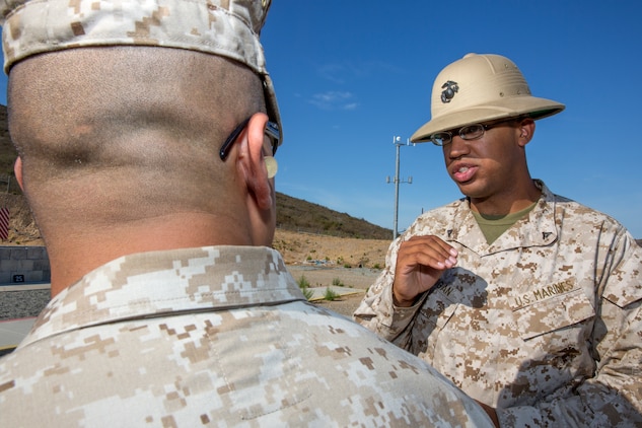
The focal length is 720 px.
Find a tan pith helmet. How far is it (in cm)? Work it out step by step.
Pixel: (481, 94)
Edges: (430, 102), (562, 104)
Size in the image = √((562 - 430)² + (104 - 102)²) = 132 px
Actual size ≈ 25.9 cm
Depth = focal length · actual size / size in the image = 720 · 25.9 / 132 = 141.3 cm
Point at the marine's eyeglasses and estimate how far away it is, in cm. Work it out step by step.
Pixel: (465, 132)
Edges: (430, 141), (517, 119)
Size in the image = √((517 - 430)² + (141 - 119)²) = 90 px
Actual size ≈ 17.5 cm
Depth = focal length · actual size / size in the image = 720 · 17.5 / 90 = 140.0 cm
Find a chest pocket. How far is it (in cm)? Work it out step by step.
Pixel: (553, 313)
Edges: (517, 326), (590, 302)
Size in the image = √((590 - 517)² + (326 - 302)²) = 77 px
Actual size ≈ 13.7 cm
Depth = focal length · actual size / size in the image = 720 · 13.7 / 77 = 128.1 cm
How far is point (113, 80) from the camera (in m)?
0.793
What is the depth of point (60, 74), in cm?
79.7
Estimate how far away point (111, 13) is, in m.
0.793
